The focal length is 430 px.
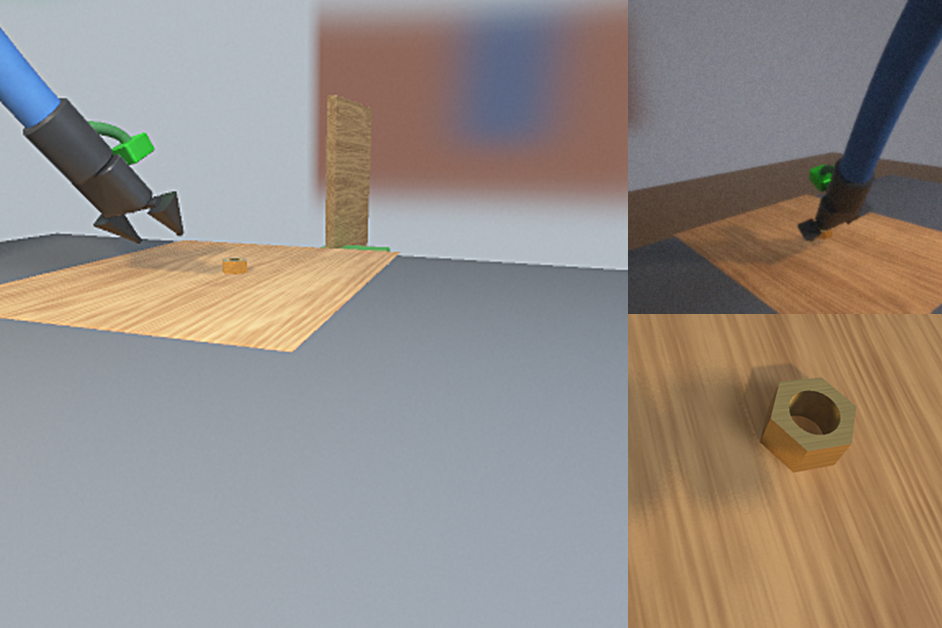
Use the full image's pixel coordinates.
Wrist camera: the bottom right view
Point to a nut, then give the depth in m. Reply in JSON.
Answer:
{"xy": [815, 409], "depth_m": 0.185}

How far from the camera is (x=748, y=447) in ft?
0.573

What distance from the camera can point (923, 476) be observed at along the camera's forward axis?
0.194 meters

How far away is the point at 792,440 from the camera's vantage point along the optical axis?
16.3 centimetres

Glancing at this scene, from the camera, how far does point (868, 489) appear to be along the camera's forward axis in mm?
182

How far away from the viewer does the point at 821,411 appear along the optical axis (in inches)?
7.22

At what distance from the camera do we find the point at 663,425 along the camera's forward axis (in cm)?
16.8

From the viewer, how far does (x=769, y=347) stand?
0.204m
